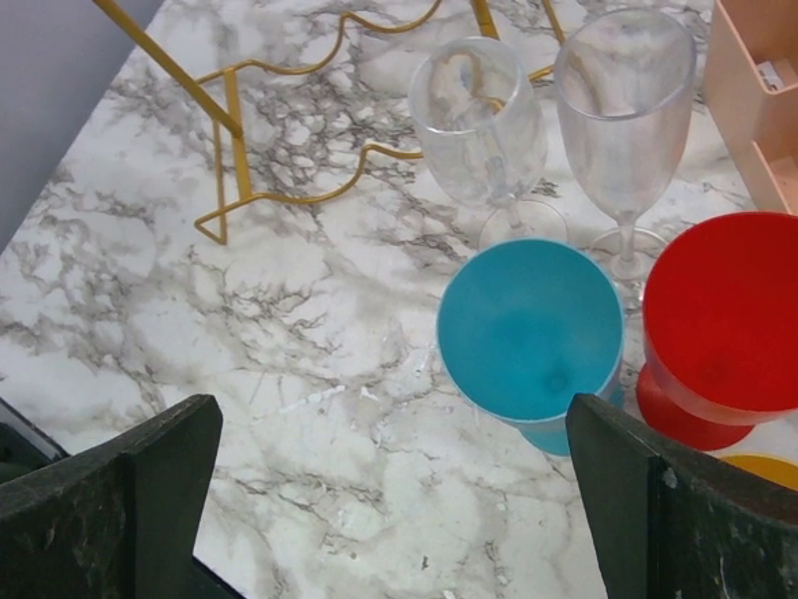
<question>To place the red cup at (760, 307) at the blue cup at (530, 322), which direction across the image would it travel, left or right?</question>
<answer>Left.</answer>
<question>Would 5 inches of travel straight ahead put the fingertips short of the red cup at (760, 307)?</question>
<answer>No.</answer>
